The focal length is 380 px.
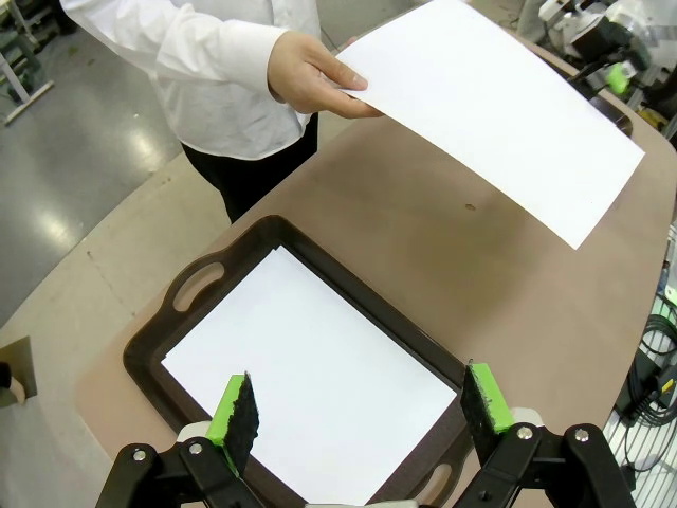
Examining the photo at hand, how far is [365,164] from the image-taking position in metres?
0.576

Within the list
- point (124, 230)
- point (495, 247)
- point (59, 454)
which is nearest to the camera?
point (495, 247)

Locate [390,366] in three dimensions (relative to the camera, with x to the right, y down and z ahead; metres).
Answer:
(0.066, 0.130, 0.445)

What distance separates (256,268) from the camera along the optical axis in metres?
0.495

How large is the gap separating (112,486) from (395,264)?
0.460m

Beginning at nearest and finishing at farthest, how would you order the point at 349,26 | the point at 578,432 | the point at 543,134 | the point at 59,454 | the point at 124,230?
the point at 578,432, the point at 543,134, the point at 59,454, the point at 124,230, the point at 349,26

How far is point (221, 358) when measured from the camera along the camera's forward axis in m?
0.445

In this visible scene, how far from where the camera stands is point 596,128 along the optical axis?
33.6 cm

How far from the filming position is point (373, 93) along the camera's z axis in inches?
13.40

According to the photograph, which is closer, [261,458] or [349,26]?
[261,458]

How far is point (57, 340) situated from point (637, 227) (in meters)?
1.884

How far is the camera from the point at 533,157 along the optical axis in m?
0.319

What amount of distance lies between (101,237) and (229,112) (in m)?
1.241

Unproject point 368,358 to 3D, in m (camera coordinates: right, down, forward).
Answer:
(0.039, 0.120, 0.449)

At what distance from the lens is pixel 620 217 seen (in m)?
0.552

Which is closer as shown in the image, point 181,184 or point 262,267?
point 262,267

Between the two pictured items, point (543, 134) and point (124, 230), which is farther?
point (124, 230)

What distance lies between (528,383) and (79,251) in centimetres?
171.4

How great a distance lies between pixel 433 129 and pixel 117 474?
33.5 centimetres

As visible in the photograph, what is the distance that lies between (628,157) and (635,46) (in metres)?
0.153

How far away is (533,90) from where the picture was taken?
1.119 ft

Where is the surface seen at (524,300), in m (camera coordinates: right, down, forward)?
(0.262, 0.058, 0.488)

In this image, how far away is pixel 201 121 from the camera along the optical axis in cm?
58.1
